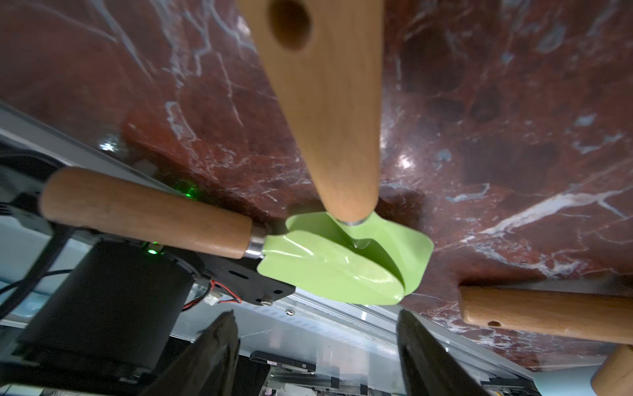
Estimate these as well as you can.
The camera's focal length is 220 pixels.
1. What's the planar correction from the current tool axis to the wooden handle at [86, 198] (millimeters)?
left: 91 mm / up: 48 mm
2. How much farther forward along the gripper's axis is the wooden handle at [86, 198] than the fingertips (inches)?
0.6 in
